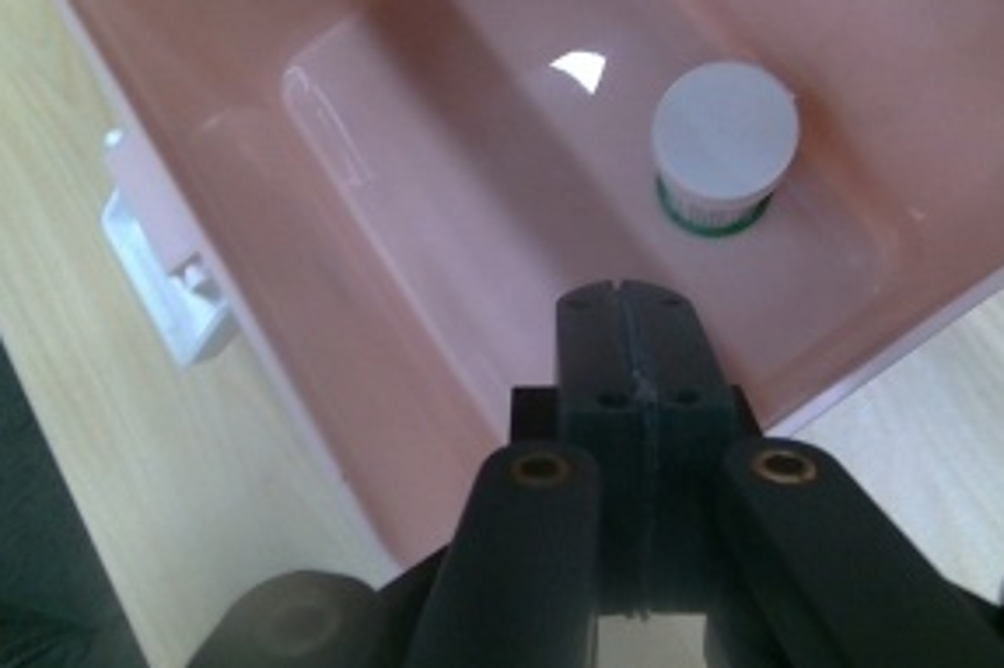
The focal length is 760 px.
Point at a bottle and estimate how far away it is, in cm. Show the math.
Pixel: (722, 145)
Endpoints: (652, 150), (795, 150)
Apparent size = 795 - 652 = 143 px
Real size ~ 3.9 cm
Distance from the camera = focal length * real size / apparent size = 760 * 3.9 / 143 = 20.7 cm
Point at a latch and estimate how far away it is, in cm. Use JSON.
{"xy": [169, 274], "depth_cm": 15.2}
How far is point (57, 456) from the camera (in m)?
0.288
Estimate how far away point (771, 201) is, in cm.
25.9
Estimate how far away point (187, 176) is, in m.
0.168
